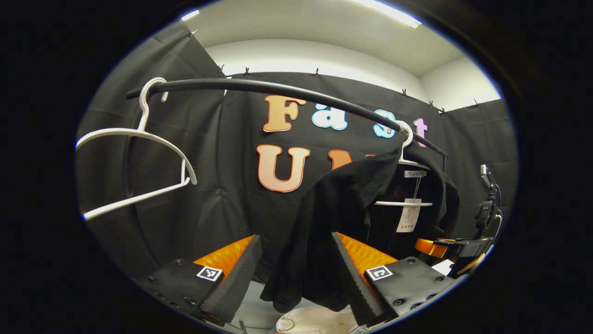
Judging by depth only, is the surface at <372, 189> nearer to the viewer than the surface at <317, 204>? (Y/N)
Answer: Y
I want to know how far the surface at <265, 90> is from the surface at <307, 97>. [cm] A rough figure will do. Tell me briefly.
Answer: Measured in 3D, the distance from the surface at <265, 90> to the surface at <307, 97> is 6cm.
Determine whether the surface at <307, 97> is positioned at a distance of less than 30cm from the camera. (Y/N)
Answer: Y
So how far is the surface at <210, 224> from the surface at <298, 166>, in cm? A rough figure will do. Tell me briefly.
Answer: From the surface at <210, 224> to the surface at <298, 166> it is 71cm.
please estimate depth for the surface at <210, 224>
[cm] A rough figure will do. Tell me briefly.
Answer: In camera coordinates, the surface at <210, 224> has a depth of 77cm.
